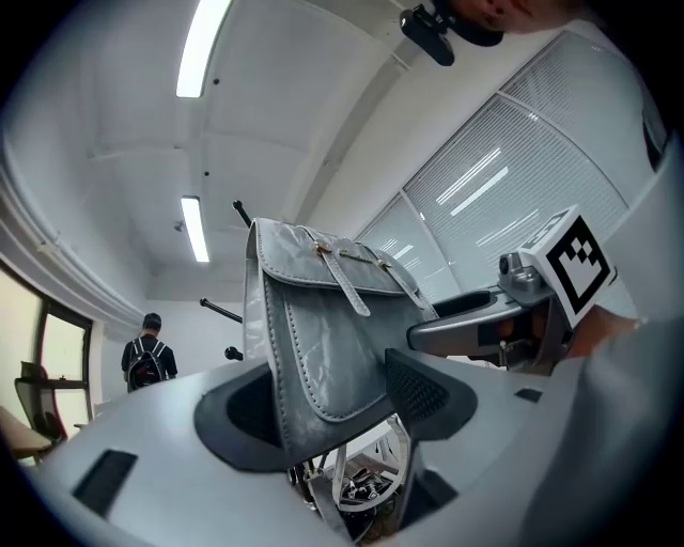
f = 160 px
The bag at [322, 332] lies at a distance from pixel [321, 190] of about 2.58 metres.
In this photo, of pixel [321, 190] and pixel [331, 375], the more distant one is pixel [321, 190].
The bag at [322, 332] appears at a camera distance of 0.08 metres.
The z-distance from the camera to pixel [367, 128] is 1.55 metres.
Of pixel [452, 140] and pixel [311, 180], the one sitting further away is pixel [311, 180].
